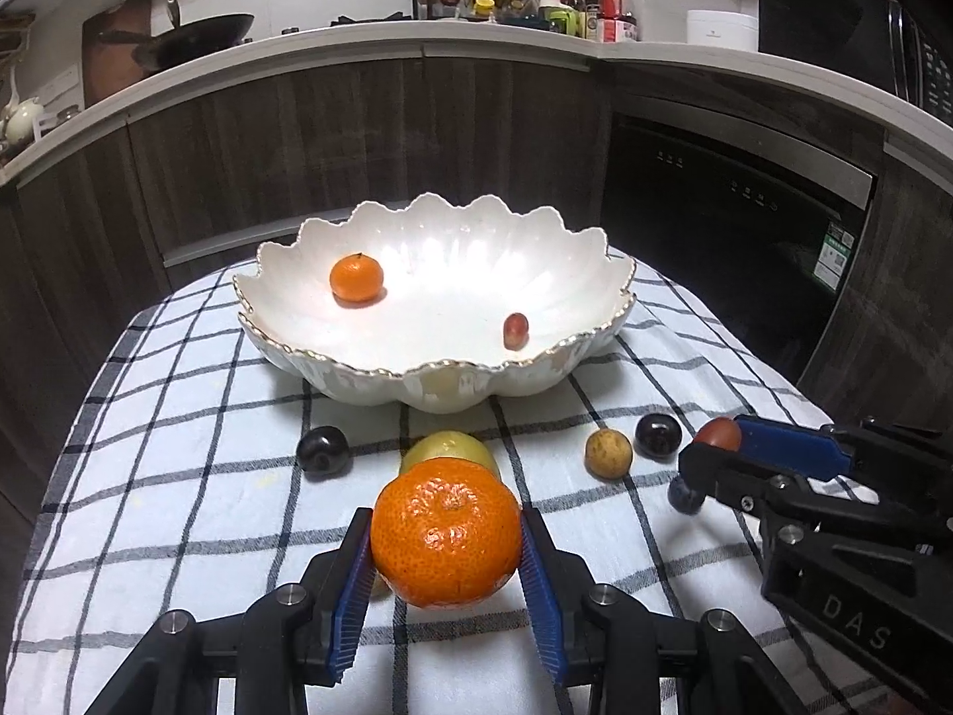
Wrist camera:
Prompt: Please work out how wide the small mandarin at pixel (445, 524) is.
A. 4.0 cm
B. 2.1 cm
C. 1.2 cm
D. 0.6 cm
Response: A

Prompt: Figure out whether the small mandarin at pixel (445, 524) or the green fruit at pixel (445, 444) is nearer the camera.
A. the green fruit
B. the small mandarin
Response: B

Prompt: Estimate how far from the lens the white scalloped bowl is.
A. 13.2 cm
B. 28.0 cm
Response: B

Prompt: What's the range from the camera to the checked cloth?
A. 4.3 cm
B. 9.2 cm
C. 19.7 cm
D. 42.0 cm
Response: C

